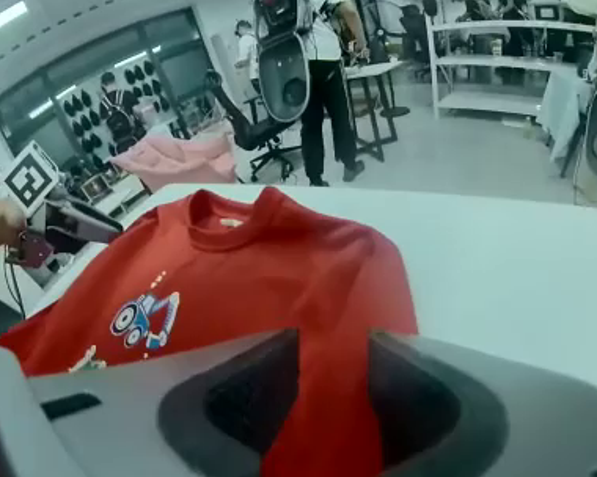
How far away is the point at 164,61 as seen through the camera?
3.134m

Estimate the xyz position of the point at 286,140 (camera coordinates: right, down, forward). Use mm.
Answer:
(-165, -1205, 2776)

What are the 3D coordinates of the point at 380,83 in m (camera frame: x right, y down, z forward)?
(0.692, -1.351, 1.722)

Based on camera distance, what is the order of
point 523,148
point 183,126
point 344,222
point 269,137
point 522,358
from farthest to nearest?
point 183,126 > point 269,137 > point 523,148 > point 344,222 > point 522,358

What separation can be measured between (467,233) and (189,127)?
4.648 metres

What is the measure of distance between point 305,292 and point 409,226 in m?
0.110

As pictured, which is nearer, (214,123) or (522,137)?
(522,137)

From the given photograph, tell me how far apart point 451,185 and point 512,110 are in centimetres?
137.0

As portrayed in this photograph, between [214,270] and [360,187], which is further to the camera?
[360,187]

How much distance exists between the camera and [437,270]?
0.518 feet

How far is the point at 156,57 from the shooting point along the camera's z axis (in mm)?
3030

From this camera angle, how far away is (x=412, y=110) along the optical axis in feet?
8.448

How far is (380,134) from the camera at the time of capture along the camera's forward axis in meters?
2.244

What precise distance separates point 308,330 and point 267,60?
132.2 cm

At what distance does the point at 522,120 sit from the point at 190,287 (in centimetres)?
301.8

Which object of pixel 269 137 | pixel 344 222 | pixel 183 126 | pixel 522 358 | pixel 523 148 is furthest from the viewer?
pixel 183 126

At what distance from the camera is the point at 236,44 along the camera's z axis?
308.3 centimetres

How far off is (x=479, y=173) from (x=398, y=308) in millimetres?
1774

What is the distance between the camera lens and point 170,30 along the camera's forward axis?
2.943 metres

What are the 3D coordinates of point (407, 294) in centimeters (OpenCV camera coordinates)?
(7.4, 4.0, 15.2)

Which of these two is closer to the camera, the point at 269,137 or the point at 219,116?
the point at 269,137

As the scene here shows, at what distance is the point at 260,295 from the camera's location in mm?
193

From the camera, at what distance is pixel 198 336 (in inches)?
7.16
